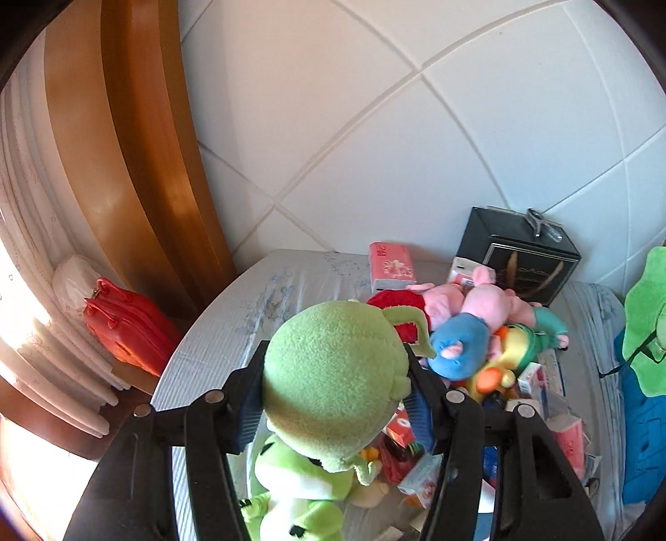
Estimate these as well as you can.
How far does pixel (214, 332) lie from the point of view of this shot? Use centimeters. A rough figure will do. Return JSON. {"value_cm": 47}
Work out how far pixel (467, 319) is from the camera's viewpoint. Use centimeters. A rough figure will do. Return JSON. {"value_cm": 33}
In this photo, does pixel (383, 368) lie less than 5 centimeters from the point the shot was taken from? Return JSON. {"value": false}
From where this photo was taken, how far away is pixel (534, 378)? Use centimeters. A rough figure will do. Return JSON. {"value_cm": 26}
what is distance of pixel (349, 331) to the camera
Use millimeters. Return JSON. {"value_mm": 87}
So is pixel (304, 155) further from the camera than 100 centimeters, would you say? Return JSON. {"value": false}
